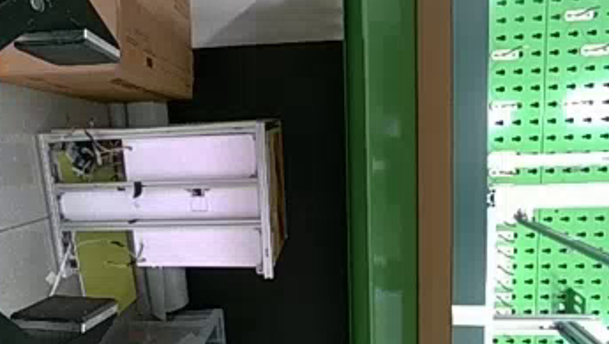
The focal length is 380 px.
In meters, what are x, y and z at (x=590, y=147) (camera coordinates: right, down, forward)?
(0.855, -0.074, 1.165)

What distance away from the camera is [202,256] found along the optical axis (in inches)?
35.63

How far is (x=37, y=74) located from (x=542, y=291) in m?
1.474

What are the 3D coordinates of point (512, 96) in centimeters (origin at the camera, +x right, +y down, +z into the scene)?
(62.2, -22.7, 116.2)

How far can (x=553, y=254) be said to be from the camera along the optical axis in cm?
120.0

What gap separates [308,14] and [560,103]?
83.3 cm

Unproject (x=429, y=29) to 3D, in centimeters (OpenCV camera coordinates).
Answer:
(13.0, -14.9, 40.2)

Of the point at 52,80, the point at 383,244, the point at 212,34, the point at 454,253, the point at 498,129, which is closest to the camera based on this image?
the point at 454,253

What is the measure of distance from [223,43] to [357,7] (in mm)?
953

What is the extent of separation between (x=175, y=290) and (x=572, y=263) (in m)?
1.261

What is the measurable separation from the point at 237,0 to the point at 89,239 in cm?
91.2

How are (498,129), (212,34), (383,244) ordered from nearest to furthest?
(383,244) < (498,129) < (212,34)

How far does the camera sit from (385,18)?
44.5cm

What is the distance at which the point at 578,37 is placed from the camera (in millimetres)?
1136

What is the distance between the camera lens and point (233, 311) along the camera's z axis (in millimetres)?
1354

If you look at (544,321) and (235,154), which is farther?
(235,154)

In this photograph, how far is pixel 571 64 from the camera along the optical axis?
1.144 m

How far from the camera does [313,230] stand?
130.2 centimetres

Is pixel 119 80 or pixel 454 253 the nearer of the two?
pixel 454 253

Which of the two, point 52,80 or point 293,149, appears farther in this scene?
point 293,149

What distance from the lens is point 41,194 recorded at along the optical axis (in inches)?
33.66

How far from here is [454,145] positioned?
1.090 feet

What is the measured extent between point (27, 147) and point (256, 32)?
2.643 feet
